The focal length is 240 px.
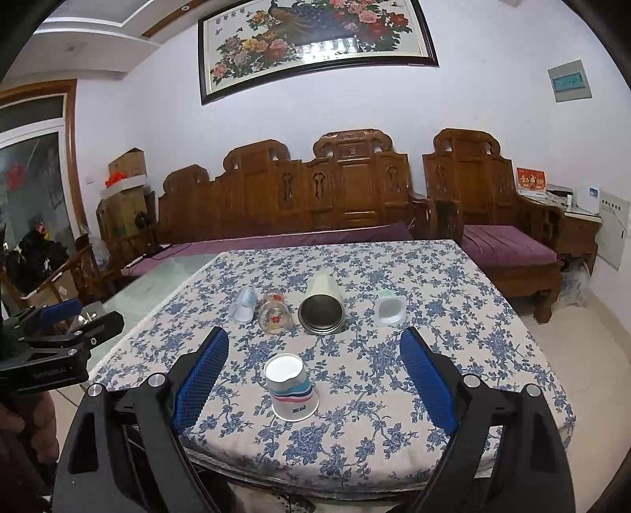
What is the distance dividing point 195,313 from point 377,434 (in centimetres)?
54.6

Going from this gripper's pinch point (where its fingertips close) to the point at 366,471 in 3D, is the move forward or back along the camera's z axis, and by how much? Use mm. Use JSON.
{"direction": "forward", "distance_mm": 81}

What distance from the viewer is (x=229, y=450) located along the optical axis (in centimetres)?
25.3

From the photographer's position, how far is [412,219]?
144.8 centimetres

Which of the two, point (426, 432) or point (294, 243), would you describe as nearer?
point (426, 432)

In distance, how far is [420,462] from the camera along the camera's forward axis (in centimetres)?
20.4

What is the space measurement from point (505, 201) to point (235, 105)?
207.9 cm

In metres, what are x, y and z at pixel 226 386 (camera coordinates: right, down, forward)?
(-0.152, 0.210, 0.365)

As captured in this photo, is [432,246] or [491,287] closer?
[491,287]

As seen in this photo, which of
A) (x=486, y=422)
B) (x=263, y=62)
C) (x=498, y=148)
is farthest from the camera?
(x=263, y=62)

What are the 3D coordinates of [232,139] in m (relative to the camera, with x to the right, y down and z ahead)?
(-0.620, -0.966, 1.605)

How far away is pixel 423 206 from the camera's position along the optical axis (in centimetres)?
102.0

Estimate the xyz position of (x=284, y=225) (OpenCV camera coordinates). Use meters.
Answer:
(-0.207, -0.283, 1.662)

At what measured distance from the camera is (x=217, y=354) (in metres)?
0.10

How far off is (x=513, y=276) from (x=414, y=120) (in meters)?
1.14

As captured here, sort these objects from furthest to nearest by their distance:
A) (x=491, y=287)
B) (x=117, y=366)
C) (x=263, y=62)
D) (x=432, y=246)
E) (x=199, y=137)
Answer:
(x=199, y=137), (x=263, y=62), (x=432, y=246), (x=491, y=287), (x=117, y=366)

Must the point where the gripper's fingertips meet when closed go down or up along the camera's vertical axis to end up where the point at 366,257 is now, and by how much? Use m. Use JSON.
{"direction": "up", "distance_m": 0.063}

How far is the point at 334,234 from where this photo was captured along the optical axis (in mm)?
1442

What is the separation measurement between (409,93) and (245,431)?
1.84m

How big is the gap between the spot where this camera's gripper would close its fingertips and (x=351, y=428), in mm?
241

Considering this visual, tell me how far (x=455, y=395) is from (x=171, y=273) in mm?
1084

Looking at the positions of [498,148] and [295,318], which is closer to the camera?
[295,318]

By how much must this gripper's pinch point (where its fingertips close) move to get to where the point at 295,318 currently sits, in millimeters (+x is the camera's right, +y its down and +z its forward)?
(-44, 82, 411)

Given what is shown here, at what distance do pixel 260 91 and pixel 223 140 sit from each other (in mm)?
477

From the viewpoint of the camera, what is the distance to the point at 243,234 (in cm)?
175.0

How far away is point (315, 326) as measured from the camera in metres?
0.48

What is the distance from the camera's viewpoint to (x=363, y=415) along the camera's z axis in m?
0.29
